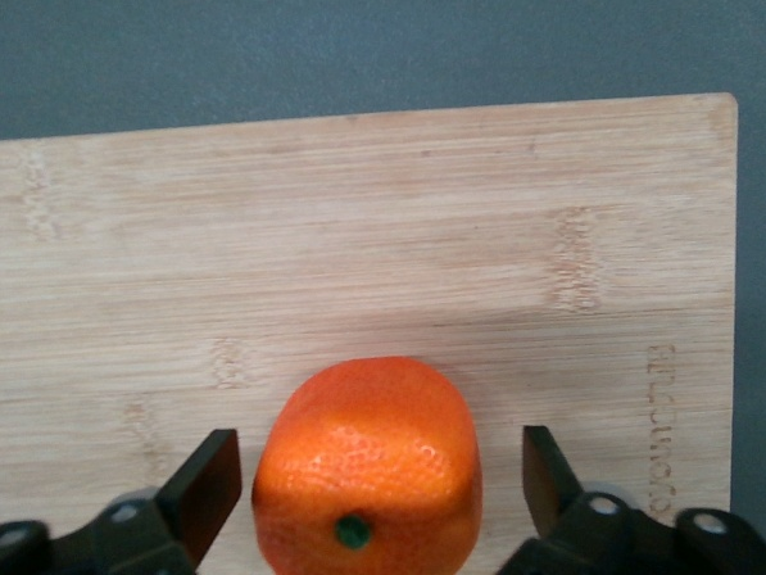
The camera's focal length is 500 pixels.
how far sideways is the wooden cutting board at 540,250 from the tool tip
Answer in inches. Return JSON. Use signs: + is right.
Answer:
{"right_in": 2.1}
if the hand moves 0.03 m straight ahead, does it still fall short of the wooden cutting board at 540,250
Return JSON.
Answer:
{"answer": false}
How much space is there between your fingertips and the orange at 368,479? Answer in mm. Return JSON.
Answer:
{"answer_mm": 42}
